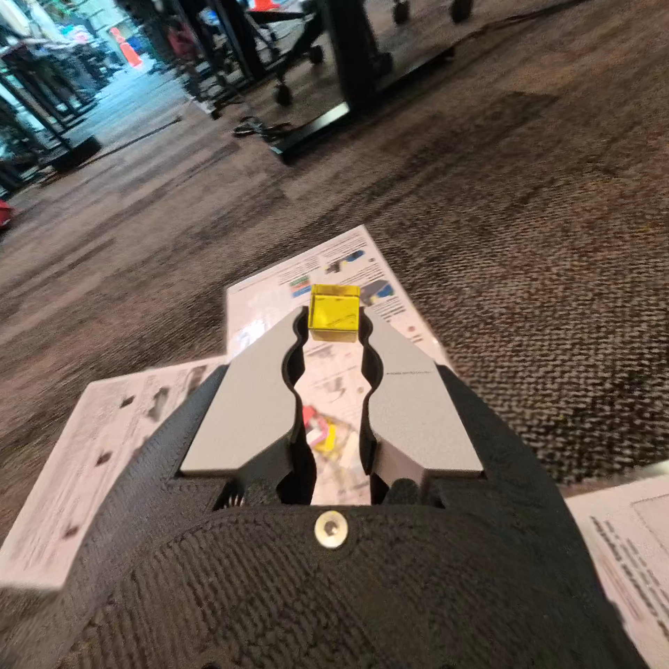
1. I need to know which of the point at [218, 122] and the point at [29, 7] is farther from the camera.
The point at [29, 7], I'd say.
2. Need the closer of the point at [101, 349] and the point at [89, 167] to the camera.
The point at [101, 349] is in front.
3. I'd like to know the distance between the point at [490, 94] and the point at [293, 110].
Approximately 69.1 cm.
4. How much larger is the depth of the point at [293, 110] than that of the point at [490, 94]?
Estimated 40.0 cm.
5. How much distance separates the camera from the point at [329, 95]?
Estimated at 97.0 cm.
